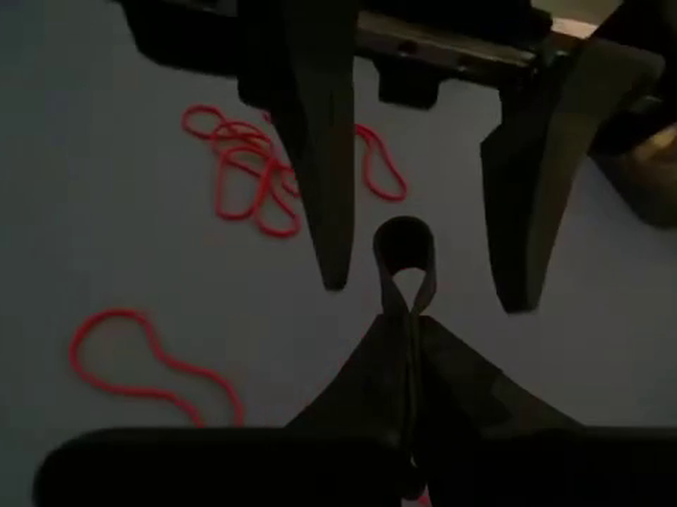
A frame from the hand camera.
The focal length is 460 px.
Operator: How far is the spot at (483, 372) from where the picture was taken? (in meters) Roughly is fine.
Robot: 0.07m, roughly.
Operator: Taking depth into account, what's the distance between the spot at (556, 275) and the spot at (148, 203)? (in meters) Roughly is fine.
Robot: Best guess: 0.26m.
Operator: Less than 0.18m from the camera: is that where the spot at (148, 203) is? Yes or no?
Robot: no
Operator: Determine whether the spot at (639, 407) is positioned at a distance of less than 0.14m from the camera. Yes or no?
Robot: no
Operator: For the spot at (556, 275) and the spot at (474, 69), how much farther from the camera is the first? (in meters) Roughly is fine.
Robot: By about 0.15m.
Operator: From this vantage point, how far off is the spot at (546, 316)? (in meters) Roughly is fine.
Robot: That's 0.28m.
